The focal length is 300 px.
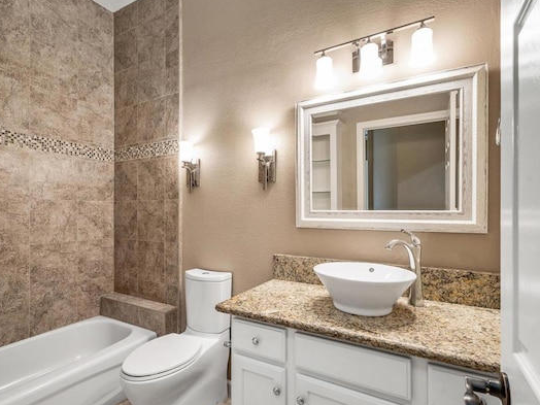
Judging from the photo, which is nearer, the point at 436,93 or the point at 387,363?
the point at 387,363

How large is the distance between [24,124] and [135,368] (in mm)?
1885

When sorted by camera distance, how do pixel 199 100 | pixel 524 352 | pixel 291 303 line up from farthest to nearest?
pixel 199 100
pixel 291 303
pixel 524 352

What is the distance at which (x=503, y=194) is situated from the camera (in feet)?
2.17

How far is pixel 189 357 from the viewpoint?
1642mm

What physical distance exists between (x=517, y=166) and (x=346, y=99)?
1.24 meters

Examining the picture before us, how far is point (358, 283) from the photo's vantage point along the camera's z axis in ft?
3.87

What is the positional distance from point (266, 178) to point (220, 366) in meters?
1.24

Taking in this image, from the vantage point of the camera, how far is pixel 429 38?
1.47m

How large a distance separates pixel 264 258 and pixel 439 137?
46.6 inches

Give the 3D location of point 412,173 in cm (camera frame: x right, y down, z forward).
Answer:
(72, -15, 158)

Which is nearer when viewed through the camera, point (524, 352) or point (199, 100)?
point (524, 352)

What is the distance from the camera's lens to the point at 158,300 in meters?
2.39

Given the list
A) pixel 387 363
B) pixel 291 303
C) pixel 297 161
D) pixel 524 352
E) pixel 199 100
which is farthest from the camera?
pixel 199 100

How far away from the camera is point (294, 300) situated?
1454 mm

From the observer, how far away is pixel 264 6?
1.96m

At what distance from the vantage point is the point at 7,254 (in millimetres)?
1977

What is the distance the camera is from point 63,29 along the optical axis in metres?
2.31

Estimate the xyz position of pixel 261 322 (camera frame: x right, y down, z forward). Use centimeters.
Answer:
(-4, 52, 130)

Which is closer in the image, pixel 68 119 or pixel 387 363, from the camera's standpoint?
pixel 387 363

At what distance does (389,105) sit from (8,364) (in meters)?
2.88

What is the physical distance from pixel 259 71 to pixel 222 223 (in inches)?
41.4

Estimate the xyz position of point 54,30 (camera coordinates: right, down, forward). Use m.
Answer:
(-1.68, -1.34, 2.25)
